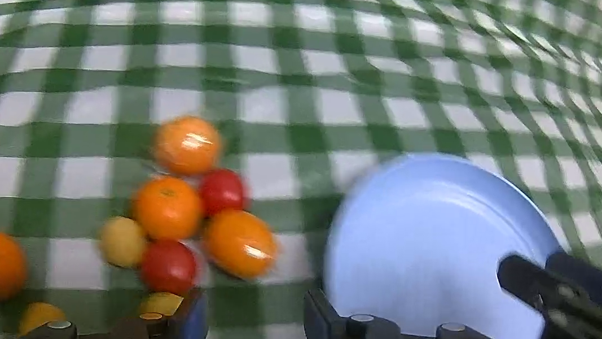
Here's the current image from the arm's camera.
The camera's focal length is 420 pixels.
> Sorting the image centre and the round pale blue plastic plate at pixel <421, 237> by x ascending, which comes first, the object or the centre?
the centre
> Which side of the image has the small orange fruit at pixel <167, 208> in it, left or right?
left
